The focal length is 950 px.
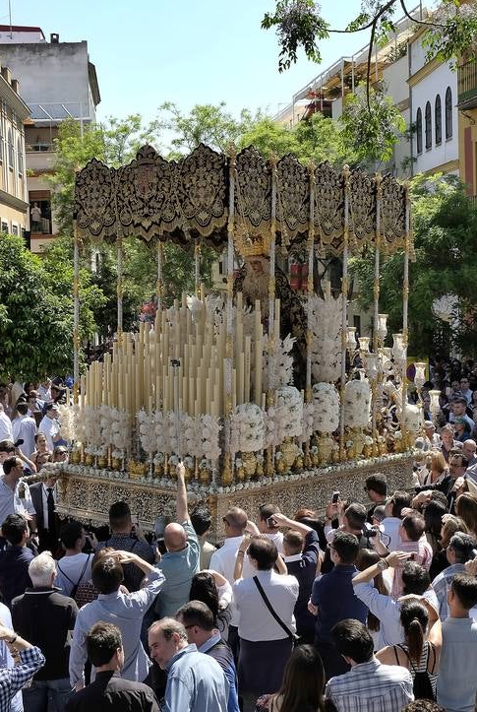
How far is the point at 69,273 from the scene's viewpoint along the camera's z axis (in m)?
17.7

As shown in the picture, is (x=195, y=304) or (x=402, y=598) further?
(x=195, y=304)

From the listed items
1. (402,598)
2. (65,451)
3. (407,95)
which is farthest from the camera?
(407,95)

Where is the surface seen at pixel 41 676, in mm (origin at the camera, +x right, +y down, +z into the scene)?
(-1122, 1823, 5442)

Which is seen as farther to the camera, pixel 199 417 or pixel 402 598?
pixel 199 417

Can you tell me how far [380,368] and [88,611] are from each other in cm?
649

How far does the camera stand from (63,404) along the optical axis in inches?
460

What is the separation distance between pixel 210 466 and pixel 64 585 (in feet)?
9.59

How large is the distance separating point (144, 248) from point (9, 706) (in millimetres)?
18403

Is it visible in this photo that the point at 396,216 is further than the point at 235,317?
Yes

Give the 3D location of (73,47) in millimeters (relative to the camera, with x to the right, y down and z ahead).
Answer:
(-7668, -14287, 44384)

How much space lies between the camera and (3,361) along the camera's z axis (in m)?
16.3

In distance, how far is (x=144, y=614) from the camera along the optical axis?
17.5 feet

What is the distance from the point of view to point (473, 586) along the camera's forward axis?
4680mm

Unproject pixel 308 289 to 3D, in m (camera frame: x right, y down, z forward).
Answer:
(0.73, -0.70, 10.05)

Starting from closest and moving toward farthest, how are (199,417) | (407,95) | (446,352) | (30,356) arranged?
(199,417) < (30,356) < (446,352) < (407,95)

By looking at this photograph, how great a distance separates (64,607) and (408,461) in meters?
6.41

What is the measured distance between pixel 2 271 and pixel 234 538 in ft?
37.2

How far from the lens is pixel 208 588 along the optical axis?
16.0ft

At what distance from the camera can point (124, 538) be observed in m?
6.37

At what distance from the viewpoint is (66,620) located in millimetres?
5360

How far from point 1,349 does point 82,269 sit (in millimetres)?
3808

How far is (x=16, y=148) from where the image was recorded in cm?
3342
